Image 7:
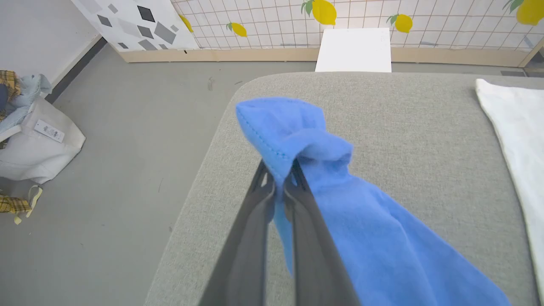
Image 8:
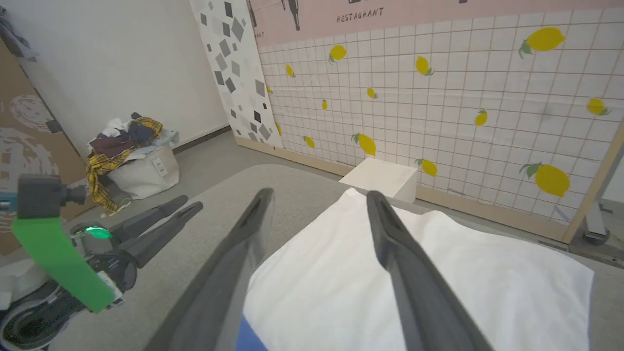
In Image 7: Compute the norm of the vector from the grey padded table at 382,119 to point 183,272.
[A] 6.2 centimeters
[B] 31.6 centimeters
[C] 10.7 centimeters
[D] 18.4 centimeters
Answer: [B] 31.6 centimeters
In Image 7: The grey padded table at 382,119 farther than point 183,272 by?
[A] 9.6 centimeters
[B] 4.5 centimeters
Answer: [B] 4.5 centimeters
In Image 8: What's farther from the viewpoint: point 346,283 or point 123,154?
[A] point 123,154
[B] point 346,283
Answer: [A] point 123,154
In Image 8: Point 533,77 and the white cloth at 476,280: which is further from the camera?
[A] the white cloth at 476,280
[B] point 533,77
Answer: [B] point 533,77
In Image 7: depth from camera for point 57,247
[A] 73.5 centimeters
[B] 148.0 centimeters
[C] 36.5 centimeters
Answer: [A] 73.5 centimeters
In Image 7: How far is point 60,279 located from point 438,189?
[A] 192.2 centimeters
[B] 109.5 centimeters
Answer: [B] 109.5 centimeters
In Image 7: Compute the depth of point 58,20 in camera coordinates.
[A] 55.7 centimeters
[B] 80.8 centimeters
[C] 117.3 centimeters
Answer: [C] 117.3 centimeters
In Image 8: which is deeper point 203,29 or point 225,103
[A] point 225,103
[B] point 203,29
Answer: [A] point 225,103
